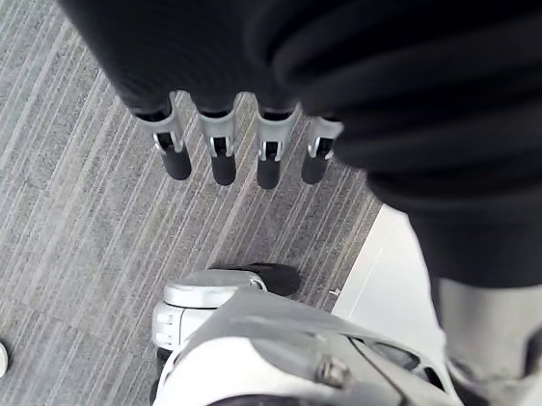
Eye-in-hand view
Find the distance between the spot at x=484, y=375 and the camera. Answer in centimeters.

7.5 centimeters

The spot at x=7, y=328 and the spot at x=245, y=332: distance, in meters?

0.772 meters

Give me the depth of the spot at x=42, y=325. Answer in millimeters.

585 millimeters

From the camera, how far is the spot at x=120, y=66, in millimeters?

80 millimeters

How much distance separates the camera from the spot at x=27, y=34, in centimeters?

58.4 centimeters

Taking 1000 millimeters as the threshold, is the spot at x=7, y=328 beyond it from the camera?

no

